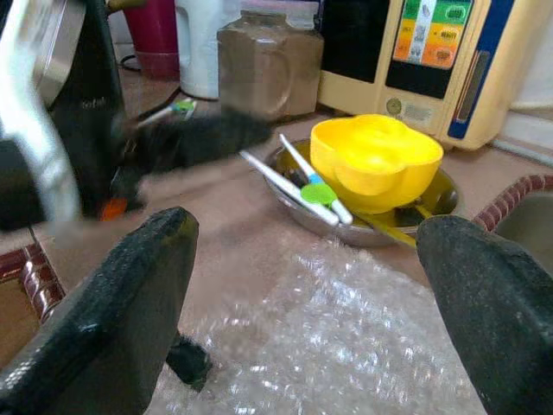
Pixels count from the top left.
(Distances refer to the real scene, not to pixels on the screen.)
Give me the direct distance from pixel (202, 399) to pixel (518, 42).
0.385 m
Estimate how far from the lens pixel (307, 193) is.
0.243 m
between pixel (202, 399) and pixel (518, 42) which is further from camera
Pixel (518, 42)
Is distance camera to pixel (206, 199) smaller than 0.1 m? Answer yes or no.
No
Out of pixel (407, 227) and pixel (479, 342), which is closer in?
Pixel (479, 342)
